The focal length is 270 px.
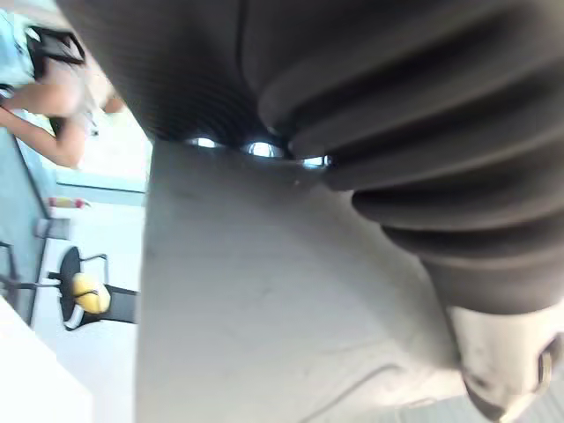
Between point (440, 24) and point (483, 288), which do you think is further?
point (483, 288)

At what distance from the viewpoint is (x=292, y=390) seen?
0.06 m

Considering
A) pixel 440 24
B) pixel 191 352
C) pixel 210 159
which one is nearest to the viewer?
pixel 440 24

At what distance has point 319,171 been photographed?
0.283ft

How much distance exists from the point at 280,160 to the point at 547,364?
92 millimetres

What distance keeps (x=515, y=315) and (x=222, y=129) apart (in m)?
0.09

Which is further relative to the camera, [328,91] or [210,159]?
[210,159]

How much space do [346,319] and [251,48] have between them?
0.222 feet

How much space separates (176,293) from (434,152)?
0.211 ft

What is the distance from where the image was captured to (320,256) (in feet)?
0.25

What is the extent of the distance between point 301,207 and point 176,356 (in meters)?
0.05

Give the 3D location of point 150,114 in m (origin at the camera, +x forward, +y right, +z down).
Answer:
(0.075, -0.039, -0.030)

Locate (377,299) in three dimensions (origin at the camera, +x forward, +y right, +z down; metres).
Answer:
(0.078, 0.026, 0.023)

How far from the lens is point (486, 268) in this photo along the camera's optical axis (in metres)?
0.06

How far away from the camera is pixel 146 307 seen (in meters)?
0.06

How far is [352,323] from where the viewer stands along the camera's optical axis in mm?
73

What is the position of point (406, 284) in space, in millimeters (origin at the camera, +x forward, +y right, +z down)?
(84, 36, 20)

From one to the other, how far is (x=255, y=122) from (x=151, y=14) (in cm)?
3.2

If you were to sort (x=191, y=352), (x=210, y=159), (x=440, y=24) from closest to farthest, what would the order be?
(x=440, y=24)
(x=191, y=352)
(x=210, y=159)

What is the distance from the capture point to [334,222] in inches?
3.24

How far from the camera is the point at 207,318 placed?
6.4 centimetres

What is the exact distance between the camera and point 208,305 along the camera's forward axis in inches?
2.57

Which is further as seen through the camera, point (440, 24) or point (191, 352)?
point (191, 352)
